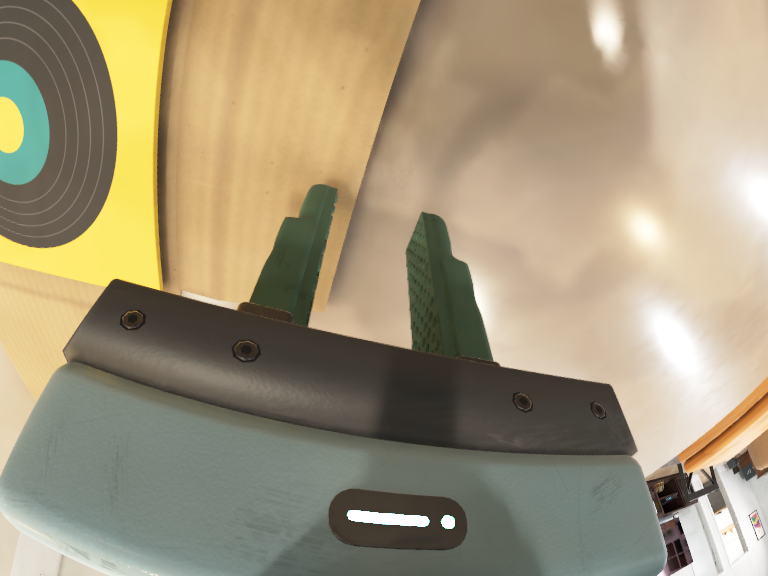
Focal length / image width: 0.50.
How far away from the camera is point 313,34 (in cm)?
11.7

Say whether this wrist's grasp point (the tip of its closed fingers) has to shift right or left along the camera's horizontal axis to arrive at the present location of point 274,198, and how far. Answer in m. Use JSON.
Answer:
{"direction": "left", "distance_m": 0.044}

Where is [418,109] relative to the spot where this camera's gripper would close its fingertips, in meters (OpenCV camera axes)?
(0.018, -0.047, -0.003)

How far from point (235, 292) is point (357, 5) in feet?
0.492

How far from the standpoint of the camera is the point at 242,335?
61mm

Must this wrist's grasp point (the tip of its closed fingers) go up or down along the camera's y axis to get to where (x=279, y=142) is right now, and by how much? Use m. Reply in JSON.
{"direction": "up", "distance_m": 0.032}

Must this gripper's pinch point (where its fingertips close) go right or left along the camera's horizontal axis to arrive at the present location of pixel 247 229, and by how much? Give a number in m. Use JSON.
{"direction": "left", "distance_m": 0.059}

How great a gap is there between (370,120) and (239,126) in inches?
2.11

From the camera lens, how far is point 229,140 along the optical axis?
0.144 meters

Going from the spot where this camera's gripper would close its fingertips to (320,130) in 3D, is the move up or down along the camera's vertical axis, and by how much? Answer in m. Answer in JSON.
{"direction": "up", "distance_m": 0.035}

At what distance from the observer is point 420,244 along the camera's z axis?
0.137 meters

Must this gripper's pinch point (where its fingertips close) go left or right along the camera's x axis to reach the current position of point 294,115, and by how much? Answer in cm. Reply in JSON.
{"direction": "left", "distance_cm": 3.1}

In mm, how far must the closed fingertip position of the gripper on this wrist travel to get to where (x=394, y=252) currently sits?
46

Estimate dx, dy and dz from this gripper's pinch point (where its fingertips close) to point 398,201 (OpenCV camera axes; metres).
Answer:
(0.011, -0.013, 0.025)

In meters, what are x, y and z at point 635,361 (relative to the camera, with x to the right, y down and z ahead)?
(0.221, 0.065, 0.285)

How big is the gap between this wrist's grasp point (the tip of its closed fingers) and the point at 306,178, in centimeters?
3.4

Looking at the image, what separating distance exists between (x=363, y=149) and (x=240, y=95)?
0.055 meters

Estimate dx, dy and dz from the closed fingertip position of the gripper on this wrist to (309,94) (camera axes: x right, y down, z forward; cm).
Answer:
(-2.4, -4.7, -1.8)

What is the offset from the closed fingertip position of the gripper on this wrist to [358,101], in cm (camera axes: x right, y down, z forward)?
(-0.5, -4.4, -1.7)

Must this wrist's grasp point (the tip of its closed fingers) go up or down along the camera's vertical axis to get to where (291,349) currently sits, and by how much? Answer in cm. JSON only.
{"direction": "down", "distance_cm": 3.7}
